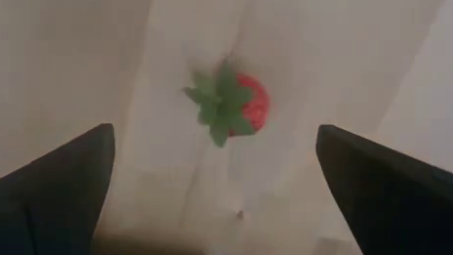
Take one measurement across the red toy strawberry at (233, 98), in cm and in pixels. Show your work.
Physical size ≈ 3.4 cm
Opposite edges: (199, 115), (261, 85)
Apparent size = √((261 − 199)² + (115 − 85)²) = 69 px
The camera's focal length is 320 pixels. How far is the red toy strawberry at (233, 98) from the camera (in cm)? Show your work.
Depth = focal length × physical size / apparent size = 320 × 3.4 / 69 = 15.8 cm
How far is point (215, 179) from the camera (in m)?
0.191
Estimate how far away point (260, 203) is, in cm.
19.9
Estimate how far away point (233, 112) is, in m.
0.146
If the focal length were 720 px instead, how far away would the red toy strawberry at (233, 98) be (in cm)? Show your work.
Depth = focal length × physical size / apparent size = 720 × 3.4 / 69 = 35.5 cm
